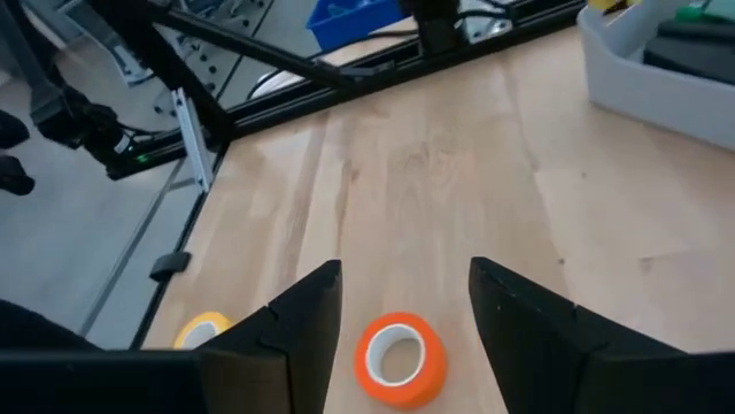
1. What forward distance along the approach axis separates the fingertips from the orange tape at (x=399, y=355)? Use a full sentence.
Along the tool axis, the orange tape at (x=399, y=355) sits beyond the tool tip by 114 millimetres.
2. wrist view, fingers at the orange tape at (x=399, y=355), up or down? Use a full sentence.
From the wrist cam's viewpoint, getting the tool on the orange tape at (x=399, y=355) means going down.
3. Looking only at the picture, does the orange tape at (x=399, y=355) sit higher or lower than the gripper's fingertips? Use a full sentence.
In the picture, the orange tape at (x=399, y=355) appears lower than the gripper's fingertips.
